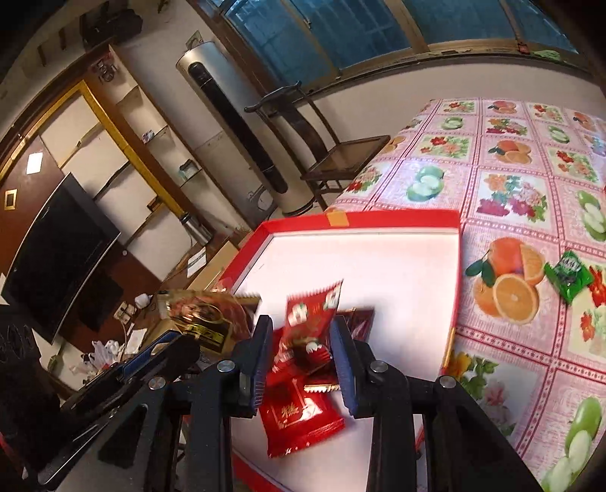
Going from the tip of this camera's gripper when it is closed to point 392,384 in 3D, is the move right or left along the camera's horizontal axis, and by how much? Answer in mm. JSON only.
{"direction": "right", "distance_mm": 30}

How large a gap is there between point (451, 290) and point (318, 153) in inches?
50.79

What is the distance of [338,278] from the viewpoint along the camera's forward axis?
0.22 metres

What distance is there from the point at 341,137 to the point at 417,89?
0.71 metres

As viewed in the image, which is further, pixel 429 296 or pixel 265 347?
pixel 429 296

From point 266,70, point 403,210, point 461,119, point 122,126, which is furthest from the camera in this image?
point 266,70

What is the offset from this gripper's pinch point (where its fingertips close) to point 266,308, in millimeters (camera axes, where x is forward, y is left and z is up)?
(118, 37, -14)

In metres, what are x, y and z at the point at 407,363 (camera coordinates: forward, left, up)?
(0.138, -0.075, -0.071)

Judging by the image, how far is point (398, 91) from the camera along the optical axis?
0.96 metres

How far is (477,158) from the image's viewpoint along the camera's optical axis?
0.24 metres

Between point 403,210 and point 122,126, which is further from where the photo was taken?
point 122,126

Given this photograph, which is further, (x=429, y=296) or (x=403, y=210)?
(x=403, y=210)

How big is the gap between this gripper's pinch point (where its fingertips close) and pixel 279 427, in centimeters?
8.3

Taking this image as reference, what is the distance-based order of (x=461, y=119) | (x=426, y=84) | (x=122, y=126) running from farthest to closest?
(x=122, y=126) → (x=426, y=84) → (x=461, y=119)

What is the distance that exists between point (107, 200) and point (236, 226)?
1.17 meters

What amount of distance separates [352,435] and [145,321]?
70.56 inches

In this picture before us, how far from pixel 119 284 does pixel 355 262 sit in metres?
1.93

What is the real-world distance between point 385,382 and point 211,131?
2116 millimetres

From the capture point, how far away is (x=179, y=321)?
0.13 metres

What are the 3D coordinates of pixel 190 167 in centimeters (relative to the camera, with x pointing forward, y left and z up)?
(158.8, 86.1, 74.6)

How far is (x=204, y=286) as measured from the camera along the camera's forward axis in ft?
5.05

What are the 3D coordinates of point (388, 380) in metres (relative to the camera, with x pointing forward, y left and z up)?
(0.068, -0.031, -0.041)

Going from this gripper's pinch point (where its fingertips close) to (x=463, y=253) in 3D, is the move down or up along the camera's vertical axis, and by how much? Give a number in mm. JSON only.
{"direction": "up", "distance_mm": 44}

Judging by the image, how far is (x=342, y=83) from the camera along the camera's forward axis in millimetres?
1151

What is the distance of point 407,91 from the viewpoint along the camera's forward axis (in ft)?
3.04

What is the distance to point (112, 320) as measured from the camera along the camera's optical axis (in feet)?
4.63

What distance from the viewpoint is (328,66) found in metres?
1.17
